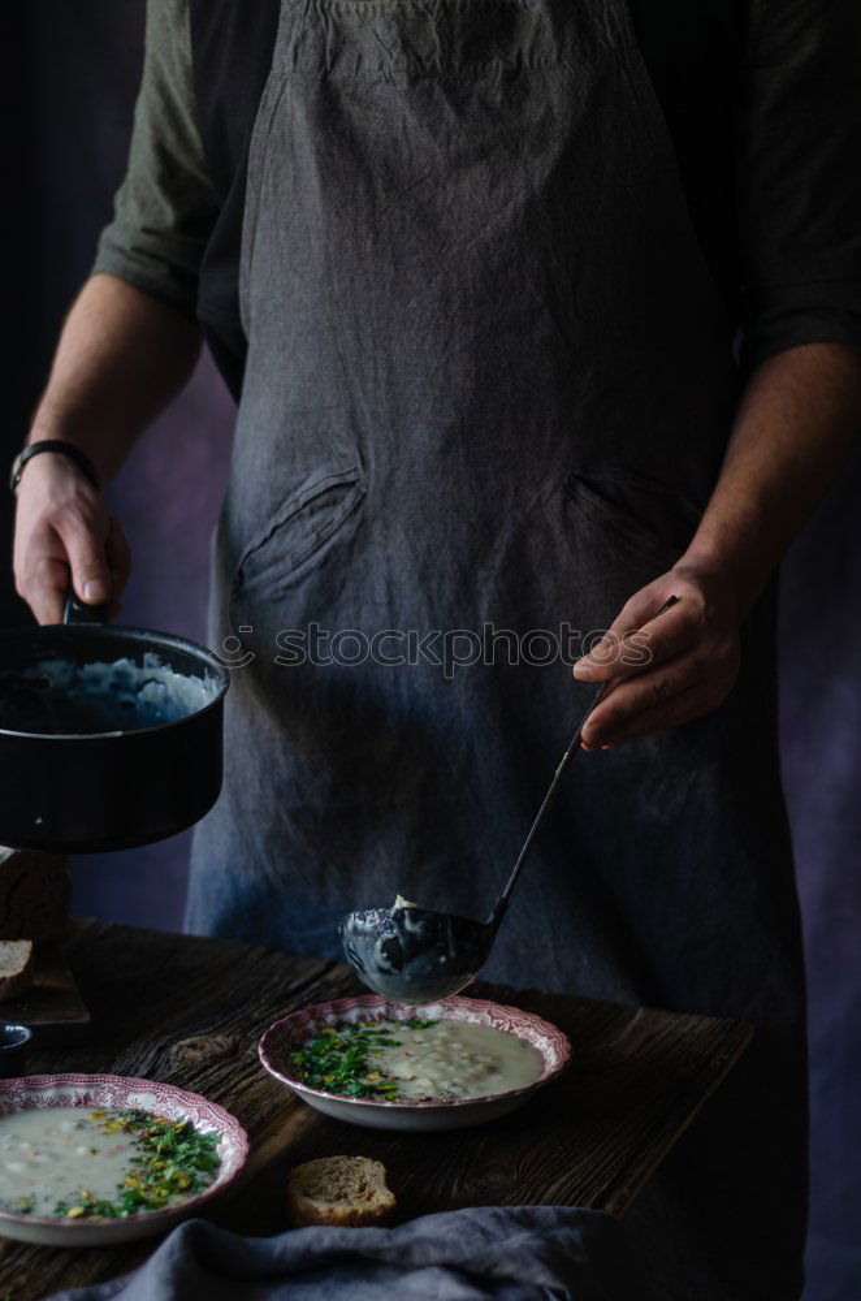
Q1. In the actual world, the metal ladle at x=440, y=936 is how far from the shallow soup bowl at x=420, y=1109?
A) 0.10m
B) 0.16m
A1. B)

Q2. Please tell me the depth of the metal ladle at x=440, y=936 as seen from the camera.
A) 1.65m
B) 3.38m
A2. A)

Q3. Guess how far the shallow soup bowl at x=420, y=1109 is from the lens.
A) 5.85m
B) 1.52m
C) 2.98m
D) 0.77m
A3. B)

